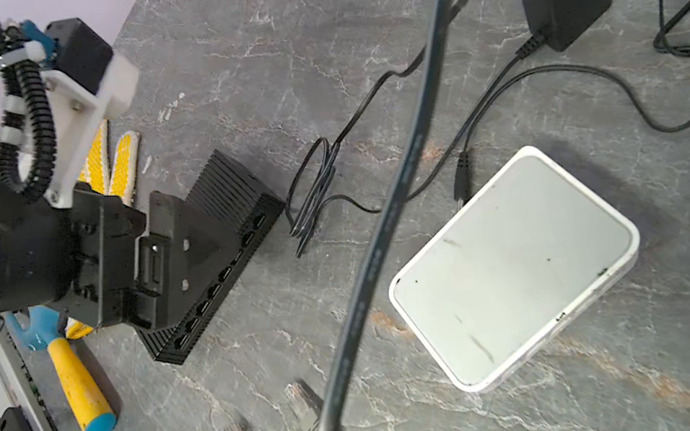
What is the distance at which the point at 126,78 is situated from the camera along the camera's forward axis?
0.266m

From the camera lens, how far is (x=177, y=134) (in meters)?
0.434

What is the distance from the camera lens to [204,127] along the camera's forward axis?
16.47 inches

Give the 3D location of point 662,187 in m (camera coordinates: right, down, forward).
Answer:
(0.146, -0.011, 0.244)

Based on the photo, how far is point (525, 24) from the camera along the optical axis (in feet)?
0.993

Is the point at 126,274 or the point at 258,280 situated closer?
the point at 126,274

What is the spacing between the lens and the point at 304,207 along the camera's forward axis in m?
0.340

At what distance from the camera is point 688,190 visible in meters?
0.239

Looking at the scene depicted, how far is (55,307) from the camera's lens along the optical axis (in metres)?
0.253

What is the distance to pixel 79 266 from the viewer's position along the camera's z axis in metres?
0.243

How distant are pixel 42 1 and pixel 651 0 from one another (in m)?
0.556

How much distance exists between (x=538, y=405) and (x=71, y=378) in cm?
34.9

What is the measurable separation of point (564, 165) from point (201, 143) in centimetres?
28.3

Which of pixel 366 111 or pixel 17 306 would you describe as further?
pixel 366 111

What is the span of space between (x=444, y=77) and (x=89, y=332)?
35.8 centimetres

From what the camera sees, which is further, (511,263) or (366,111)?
(366,111)

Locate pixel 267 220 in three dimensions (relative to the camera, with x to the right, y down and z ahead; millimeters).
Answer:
(-57, 4, 343)

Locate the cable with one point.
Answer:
(402, 188)
